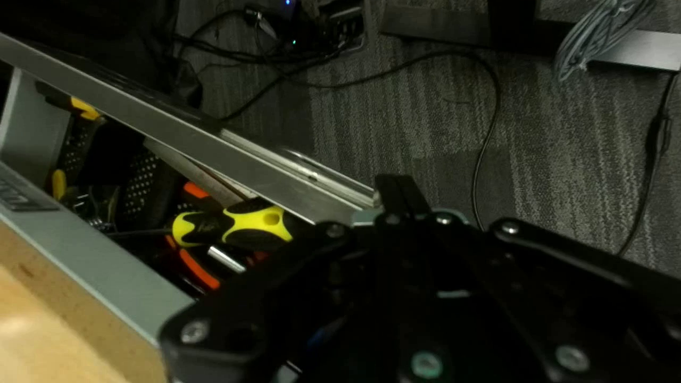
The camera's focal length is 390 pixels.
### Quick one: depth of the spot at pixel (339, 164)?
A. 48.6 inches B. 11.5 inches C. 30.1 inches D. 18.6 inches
A.

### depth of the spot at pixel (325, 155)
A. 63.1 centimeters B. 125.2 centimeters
B.

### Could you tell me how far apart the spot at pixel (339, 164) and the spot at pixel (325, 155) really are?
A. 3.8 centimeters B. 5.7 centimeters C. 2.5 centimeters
B.

